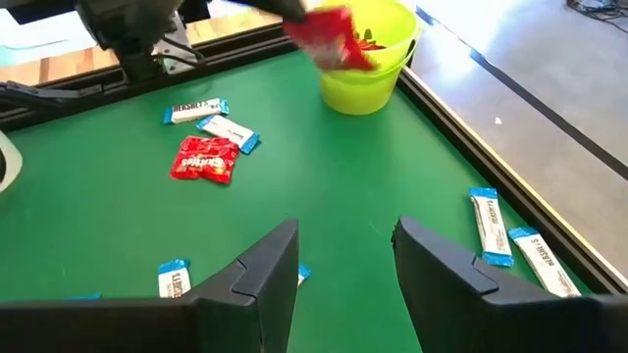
On which side should I place a label so it sits over the red packet at (208, 155), left or right?
left
If air were blown at the red packet at (208, 155) from the outside inward toward the photo's middle, which way would the red packet at (208, 155) be pushed, right or left?
right
